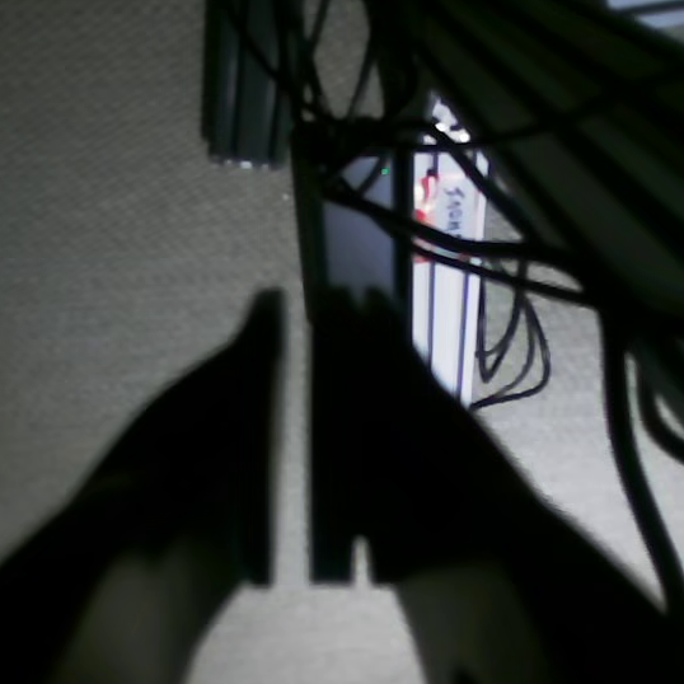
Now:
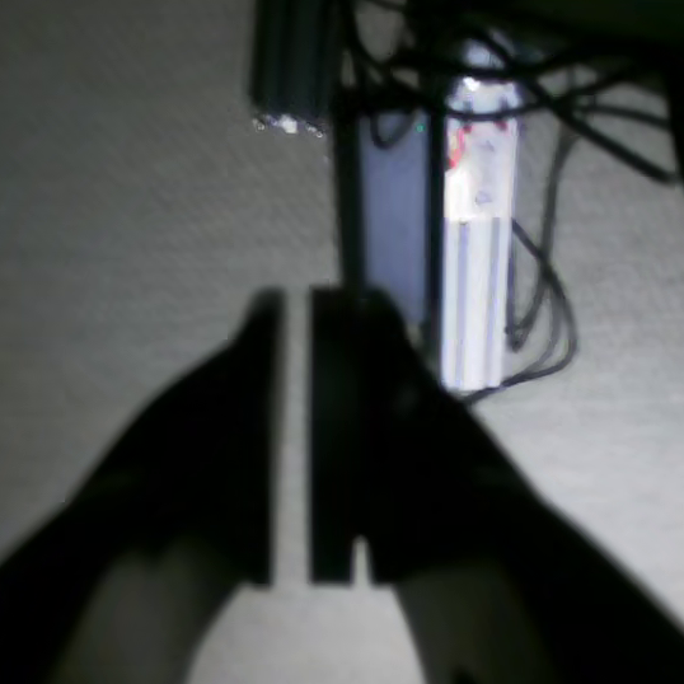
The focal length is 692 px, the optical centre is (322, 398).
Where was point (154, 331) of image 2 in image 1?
[115, 362]
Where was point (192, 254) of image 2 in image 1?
[150, 289]
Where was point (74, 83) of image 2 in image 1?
[10, 123]
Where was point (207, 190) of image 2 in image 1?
[161, 226]
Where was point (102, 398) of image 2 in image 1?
[67, 425]
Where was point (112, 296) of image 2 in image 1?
[69, 331]
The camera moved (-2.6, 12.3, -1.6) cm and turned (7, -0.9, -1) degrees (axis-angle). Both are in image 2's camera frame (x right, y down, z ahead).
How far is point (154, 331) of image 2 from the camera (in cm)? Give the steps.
Same point in image 1: (115, 362)
Lens distortion: small
Without the rotation = (115, 362) rotated by (-7, 0.9, 1) degrees = (127, 443)
Shift in y = 443 - 331 = 112 px
Pixels from centre = 443 - 398 = 45 px
Depth = (focal length * move down - pixels from centre * move ahead) / shift = (692 * 12.3 - 45 * (-1.6)) / 112 = (8511.6 - (-72)) / 112 = 8583.6 / 112 = 76.6 cm
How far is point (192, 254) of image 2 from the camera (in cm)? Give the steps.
Same point in image 1: (150, 289)
Lens distortion: small
Without the rotation = (150, 289) rotated by (-7, 0.9, 1) degrees = (165, 372)
Shift in y = 372 - 254 = 118 px
Pixels from centre = 372 - 398 = -26 px
Depth = (focal length * move down - pixels from centre * move ahead) / shift = (692 * 12.3 - (-26) * (-1.6)) / 118 = (8511.6 - 41.6) / 118 = 8470 / 118 = 71.8 cm
